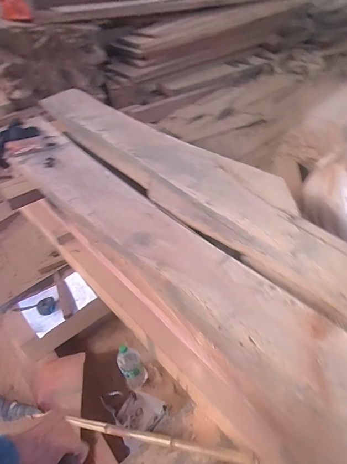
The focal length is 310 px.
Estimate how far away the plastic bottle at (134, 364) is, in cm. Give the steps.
Edge pixels: (120, 345), (141, 386)
True size ~ 19.9 cm
Size in the image = sqrt((141 - 120)**2 + (386 - 345)**2) = 46 px
Depth = focal length * true size / size in the image = 310 * 19.9 / 46 = 134.1 cm
